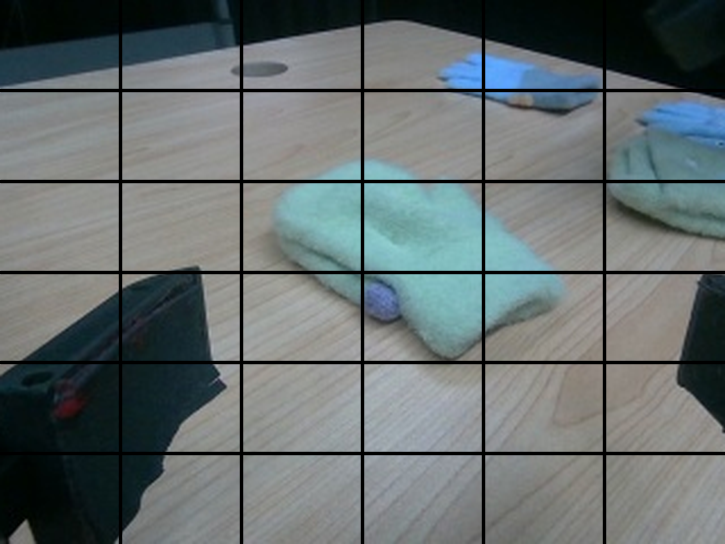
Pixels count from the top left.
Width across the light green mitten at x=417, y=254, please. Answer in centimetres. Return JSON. {"answer_cm": 10.7}
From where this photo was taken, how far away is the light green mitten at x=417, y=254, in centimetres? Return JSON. {"answer_cm": 19.0}
